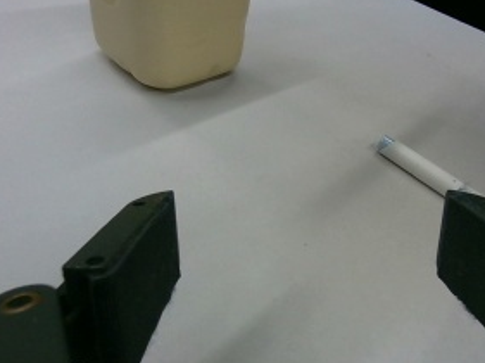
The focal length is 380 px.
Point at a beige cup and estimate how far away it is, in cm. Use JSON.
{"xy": [168, 21], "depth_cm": 20.8}
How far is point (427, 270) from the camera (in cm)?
18.4
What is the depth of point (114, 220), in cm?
8.3
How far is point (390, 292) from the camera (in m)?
0.171
